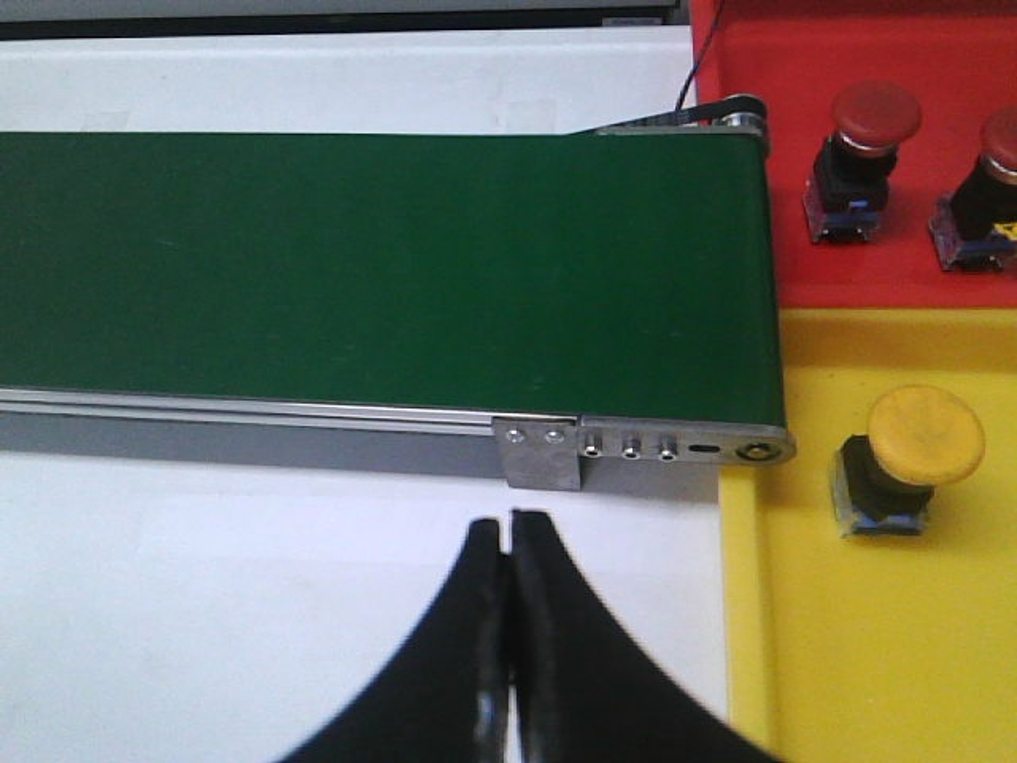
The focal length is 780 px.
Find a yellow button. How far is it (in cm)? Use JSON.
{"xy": [927, 437], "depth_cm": 27.4}
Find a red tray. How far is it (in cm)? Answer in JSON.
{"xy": [788, 51], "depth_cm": 48.6}
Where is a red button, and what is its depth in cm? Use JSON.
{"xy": [877, 115], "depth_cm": 35.0}
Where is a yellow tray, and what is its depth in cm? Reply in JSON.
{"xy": [874, 644], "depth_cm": 31.1}
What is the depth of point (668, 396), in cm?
30.0
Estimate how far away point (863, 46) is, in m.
0.482
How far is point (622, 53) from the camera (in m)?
0.506
